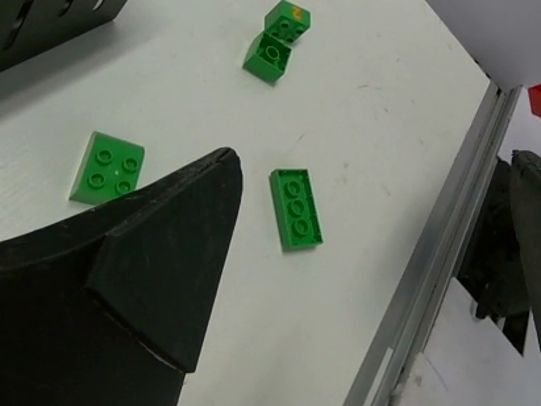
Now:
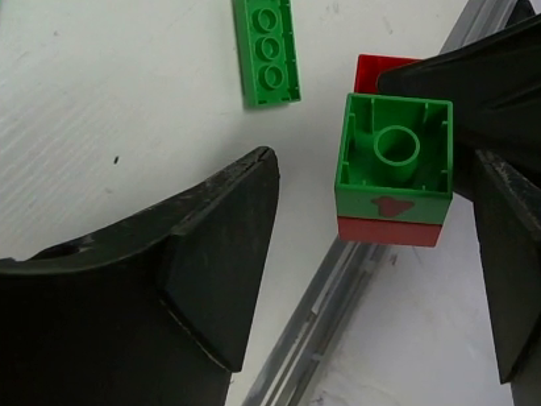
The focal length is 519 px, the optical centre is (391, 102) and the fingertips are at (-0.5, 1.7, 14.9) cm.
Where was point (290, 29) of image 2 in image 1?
[310, 193]
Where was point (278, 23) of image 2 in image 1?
[302, 190]
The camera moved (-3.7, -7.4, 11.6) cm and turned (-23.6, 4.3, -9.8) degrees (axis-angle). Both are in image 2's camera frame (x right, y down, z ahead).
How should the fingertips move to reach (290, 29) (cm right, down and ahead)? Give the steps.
In image 1: (310, 193)
Lens distortion: small
With the camera's turn undone = (310, 193) rotated by (23.6, -4.3, 9.8) degrees = (271, -43)
Disparity in y = -43 − 29 = -72 px
Pixels from centre = -43 − 102 = -145 px
Depth = (focal length × move down − pixels from centre × move ahead) / disparity = (519 × (-7.4) − (-145) × 11.6) / (-72) = (-3840.6 − (-1682)) / (-72) = -2158.6 / (-72) = 30.0 cm
Right of the camera = (x − centre x) × depth / focal length = (290 − 391) × 30.0 / 519 = -5.8 cm
Down from the camera = (y − centre y) × depth / focal length = (29 − 102) × 30.0 / 519 = -4.2 cm
From the fingertips = (right, down, depth) − fingertips = (-5.8, -4.2, 30.0) − (-0.5, 1.7, 14.9) = (-5.3, -5.9, 15.1) cm
Between the fingers? no
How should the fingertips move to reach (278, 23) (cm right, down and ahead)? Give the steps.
In image 1: (302, 190)
Lens distortion: small
With the camera's turn undone = (302, 190) rotated by (23.6, -4.3, 9.8) degrees = (263, -47)
Disparity in y = -47 − 23 = -70 px
Pixels from centre = -47 − 102 = -149 px
Depth = (focal length × move down − pixels from centre × move ahead) / disparity = (519 × (-7.4) − (-149) × 11.6) / (-70) = (-3840.6 − (-1728.4)) / (-70) = -2112.2 / (-70) = 30.2 cm
Right of the camera = (x − centre x) × depth / focal length = (278 − 391) × 30.2 / 519 = -6.6 cm
Down from the camera = (y − centre y) × depth / focal length = (23 − 102) × 30.2 / 519 = -4.6 cm
From the fingertips = (right, down, depth) − fingertips = (-6.6, -4.6, 30.2) − (-0.5, 1.7, 14.9) = (-6.1, -6.3, 15.3) cm
Between the fingers? no
